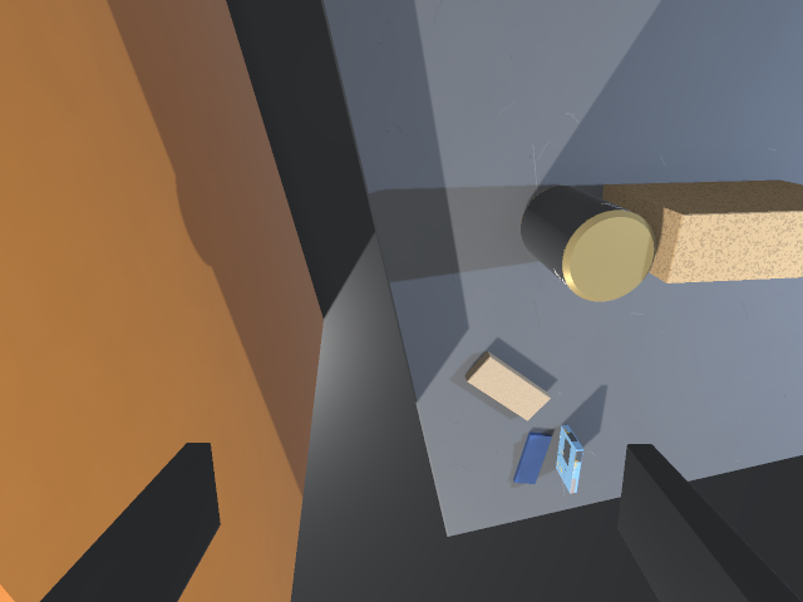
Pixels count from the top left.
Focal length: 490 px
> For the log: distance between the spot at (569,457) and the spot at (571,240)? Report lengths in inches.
12
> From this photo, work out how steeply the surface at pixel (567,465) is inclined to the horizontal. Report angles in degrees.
89
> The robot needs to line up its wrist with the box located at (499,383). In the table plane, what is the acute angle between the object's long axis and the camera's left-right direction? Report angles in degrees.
38
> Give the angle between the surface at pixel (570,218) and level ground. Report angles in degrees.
90
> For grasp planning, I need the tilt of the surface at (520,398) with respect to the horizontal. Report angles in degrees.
0
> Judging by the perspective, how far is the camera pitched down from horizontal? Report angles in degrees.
66
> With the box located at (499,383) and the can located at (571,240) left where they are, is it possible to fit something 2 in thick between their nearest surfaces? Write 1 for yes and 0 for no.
1
